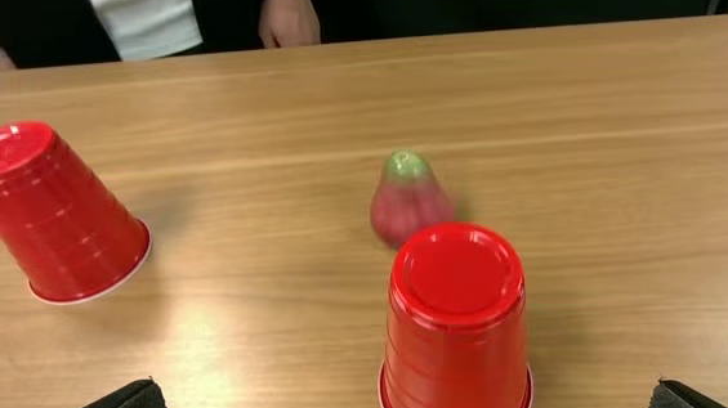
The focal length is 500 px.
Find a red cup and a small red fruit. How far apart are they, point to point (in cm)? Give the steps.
Red cup: pixel (456, 382), depth ≈ 24.3 cm
Small red fruit: pixel (410, 202), depth ≈ 35.6 cm
Gap across the image ≈ 9.5 cm
Depth gap = 35.6 − 24.3 = 11.3 cm
Straight-line distance = √(gap across the image² + depth gap²) = √(9.5² + 11.3²) = 14.8 cm
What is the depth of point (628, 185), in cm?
43.0
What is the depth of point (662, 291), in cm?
35.4
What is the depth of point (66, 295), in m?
0.38
